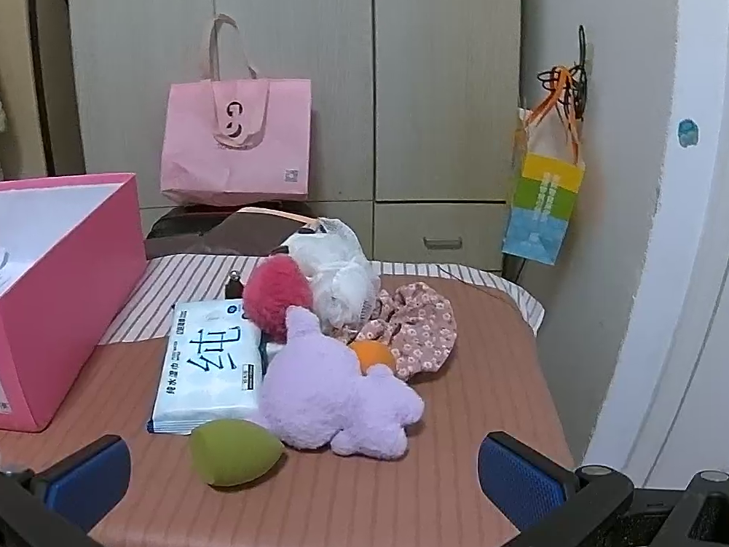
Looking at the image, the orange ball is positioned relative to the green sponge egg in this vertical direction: up.
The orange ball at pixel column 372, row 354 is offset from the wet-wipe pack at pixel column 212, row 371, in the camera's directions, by 11.3 cm to the right, 1.3 cm up and 1.3 cm back.
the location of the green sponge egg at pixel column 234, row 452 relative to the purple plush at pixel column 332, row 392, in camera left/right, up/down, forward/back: 5.8 cm to the left, 3.1 cm down and 3.0 cm back
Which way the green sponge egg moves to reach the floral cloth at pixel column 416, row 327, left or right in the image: right.
